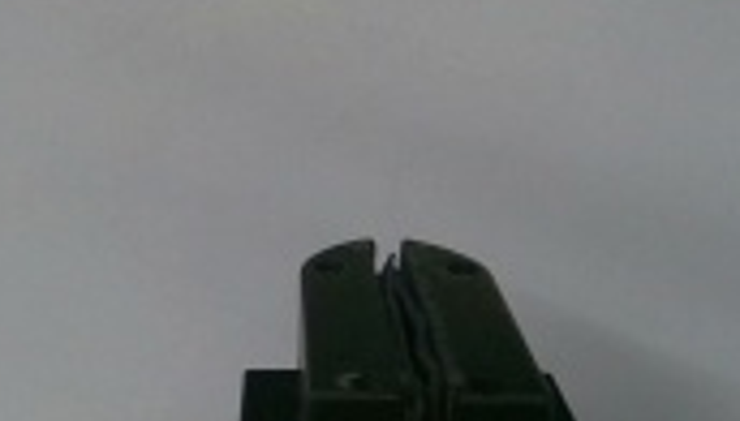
In this picture, how far from the camera is the spot at pixel (656, 40) in metres? No need to be exact. Number only.
=> 0.19
In this picture, how far from the camera is the spot at pixel (157, 204) in metres? No need to be exact. Number only.
=> 0.18
In this picture, how far from the camera is the spot at pixel (686, 337) in metres? No need to be exact. Number only.
=> 0.15
In this picture, how far from the camera is the spot at pixel (733, 307) in metres? No need to be exact. Number only.
=> 0.15
In this picture, how far from the camera is the spot at pixel (582, 311) in metres? No need to be exact. Number only.
=> 0.16
In this picture, how far from the camera is the spot at pixel (273, 15) in metres? No need to be exact. Number only.
=> 0.21
Estimate the distance from the camera to the spot at pixel (681, 169). Answer in metres. No need to be exact. Number only.
=> 0.17
